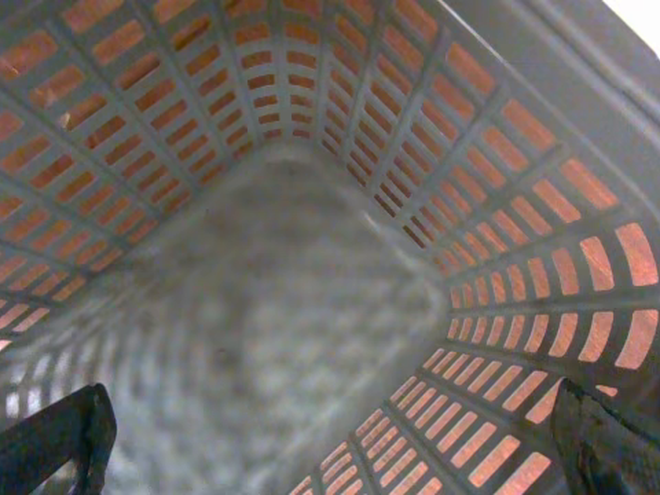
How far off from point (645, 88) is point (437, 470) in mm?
188

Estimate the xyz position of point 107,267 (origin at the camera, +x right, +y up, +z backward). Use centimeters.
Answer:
(-18.0, -1.6, -36.4)

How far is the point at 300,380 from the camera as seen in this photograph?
36.6 centimetres

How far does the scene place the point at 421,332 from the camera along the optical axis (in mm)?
374

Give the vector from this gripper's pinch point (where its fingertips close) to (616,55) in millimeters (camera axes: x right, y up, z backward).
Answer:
(94, 97, -50)

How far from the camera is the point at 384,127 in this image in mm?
282

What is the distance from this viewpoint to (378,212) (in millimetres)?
378

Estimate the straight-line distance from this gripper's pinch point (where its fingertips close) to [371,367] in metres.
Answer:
0.284

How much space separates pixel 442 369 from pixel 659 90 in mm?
225

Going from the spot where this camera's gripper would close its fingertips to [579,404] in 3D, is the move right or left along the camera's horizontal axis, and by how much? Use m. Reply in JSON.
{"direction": "right", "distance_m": 0.047}

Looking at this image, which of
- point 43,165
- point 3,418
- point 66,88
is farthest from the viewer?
point 3,418

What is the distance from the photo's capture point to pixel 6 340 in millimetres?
344

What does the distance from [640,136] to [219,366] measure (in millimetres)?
322

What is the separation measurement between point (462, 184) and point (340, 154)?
0.446ft

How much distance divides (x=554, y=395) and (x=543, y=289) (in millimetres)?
66

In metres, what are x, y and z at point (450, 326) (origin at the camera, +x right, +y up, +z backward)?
(0.098, -0.065, -0.363)

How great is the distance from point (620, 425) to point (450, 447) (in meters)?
0.169

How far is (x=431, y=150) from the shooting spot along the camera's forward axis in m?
0.259

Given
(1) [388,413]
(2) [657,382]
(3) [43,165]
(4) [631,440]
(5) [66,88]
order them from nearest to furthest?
(4) [631,440] < (2) [657,382] < (5) [66,88] < (3) [43,165] < (1) [388,413]

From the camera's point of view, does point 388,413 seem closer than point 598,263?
No

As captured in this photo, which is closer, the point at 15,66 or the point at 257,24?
the point at 15,66

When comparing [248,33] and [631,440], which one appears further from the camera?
[248,33]

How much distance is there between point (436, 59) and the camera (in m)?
0.202

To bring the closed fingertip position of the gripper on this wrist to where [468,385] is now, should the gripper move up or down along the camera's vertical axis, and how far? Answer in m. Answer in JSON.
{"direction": "down", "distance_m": 0.048}

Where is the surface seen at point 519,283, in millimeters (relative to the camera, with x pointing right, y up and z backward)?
(113, -22, -265)

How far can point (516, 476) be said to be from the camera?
177 millimetres

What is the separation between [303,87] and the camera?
1.038 feet
